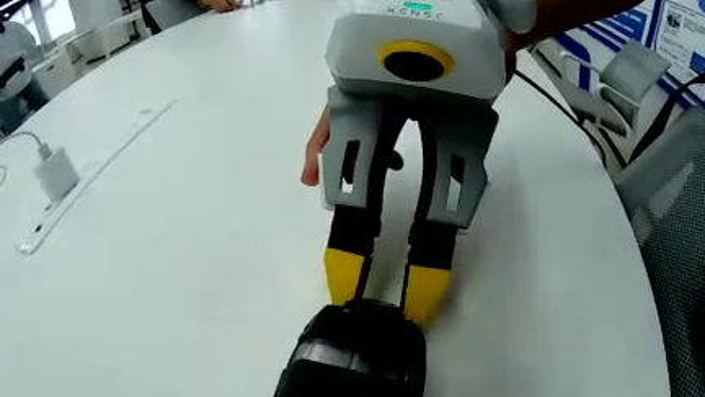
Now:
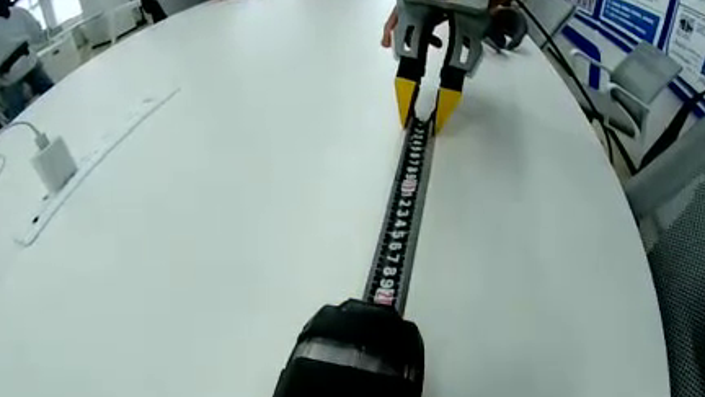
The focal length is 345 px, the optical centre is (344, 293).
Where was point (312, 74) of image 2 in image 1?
[307, 84]
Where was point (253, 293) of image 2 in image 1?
[253, 296]
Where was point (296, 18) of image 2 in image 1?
[291, 29]
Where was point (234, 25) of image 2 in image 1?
[228, 37]
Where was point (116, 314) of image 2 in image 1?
[118, 319]
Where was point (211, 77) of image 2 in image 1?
[208, 88]
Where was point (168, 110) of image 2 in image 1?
[167, 121]
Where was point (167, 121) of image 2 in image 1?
[166, 132]
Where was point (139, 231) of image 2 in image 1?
[140, 238]
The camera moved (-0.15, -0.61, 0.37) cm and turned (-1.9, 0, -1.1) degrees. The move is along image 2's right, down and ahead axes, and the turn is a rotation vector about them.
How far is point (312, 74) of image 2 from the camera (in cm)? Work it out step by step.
In image 1: (307, 84)
Lens distortion: too large to triangulate
Depth ≈ 39.7 cm
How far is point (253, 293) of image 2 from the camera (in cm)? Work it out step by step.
In image 1: (253, 296)
Lens distortion: small
With the camera's turn undone = (253, 296) rotated by (1.9, 0, 1.1) degrees = (253, 283)
Shift in y = 283 − 293 = -10 px
Pixels from centre = 283 − 293 = -10 px
Depth = (focal length × move down − pixels from centre × move ahead) / shift = (345 × (-0.61) − (-10) × 0.37) / (-10) = (-210.45 − (-3.7)) / (-10) = -206.75 / (-10) = 20.7 cm
